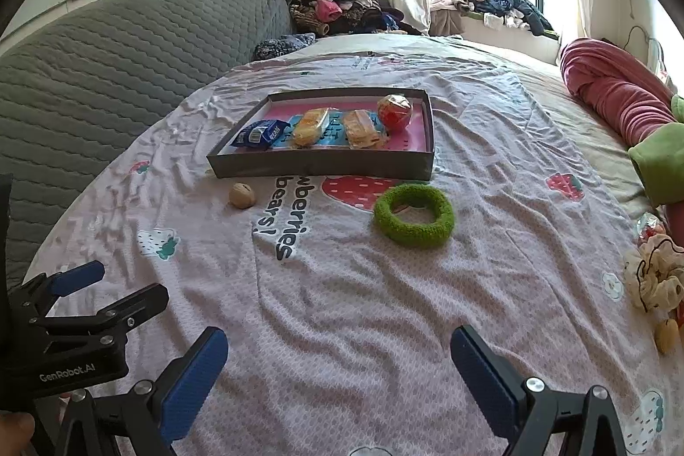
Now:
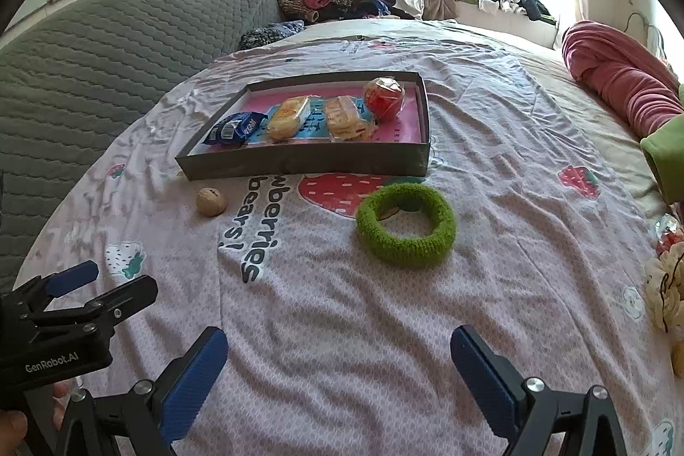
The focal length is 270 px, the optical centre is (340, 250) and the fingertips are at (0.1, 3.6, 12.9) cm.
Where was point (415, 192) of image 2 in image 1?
[421, 191]
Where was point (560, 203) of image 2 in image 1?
[545, 203]
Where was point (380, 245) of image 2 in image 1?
[394, 229]
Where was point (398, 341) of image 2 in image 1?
[410, 303]
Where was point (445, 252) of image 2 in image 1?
[446, 236]
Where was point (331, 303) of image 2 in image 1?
[354, 274]
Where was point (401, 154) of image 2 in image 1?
[410, 161]
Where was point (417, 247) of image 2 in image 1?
[424, 231]
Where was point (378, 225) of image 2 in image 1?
[392, 215]
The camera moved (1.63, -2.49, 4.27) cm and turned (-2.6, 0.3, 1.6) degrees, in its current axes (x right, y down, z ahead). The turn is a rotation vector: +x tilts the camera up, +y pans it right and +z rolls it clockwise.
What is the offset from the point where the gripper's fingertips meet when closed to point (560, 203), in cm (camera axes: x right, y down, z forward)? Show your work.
Same point in image 1: (545, 203)
Lens distortion: too large to triangulate
Estimated depth ≈ 19.5 cm
Right of the camera ≈ 21.3 cm
Down from the camera ≈ -4.6 cm
Offset = (right, down, depth) − fingertips = (21.3, -4.6, 19.5) − (0.1, 3.6, 12.9) = (21.2, -8.2, 6.6) cm
Would the fingertips close on that exact spot? no
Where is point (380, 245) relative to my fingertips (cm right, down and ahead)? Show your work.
Same point in image 1: (394, 229)
Lens distortion: small
Corrected for the turn = (394, 229) rotated by (2.6, -0.3, -1.6) degrees = (392, 215)
Disparity in y = 215 − 245 = -30 px
Pixels from centre = 215 − 250 = -35 px
Depth = (focal length × move down − pixels from centre × move ahead) ÷ disparity = (270 × (-2.49) − (-35) × 4.27) ÷ (-30) = (-672.3 − (-149.45)) ÷ (-30) = -522.85 ÷ (-30) = 17.4 cm
Right of the camera = (x − centre x) × depth ÷ focal length = (380 − 340) × 17.4 ÷ 270 = 2.6 cm
Down from the camera = (y − centre y) × depth ÷ focal length = (245 − 250) × 17.4 ÷ 270 = -0.3 cm
Offset = (right, down, depth) − fingertips = (2.6, -0.3, 17.4) − (0.1, 3.6, 12.9) = (2.5, -3.9, 4.5) cm
Would the fingertips close on that exact spot? no
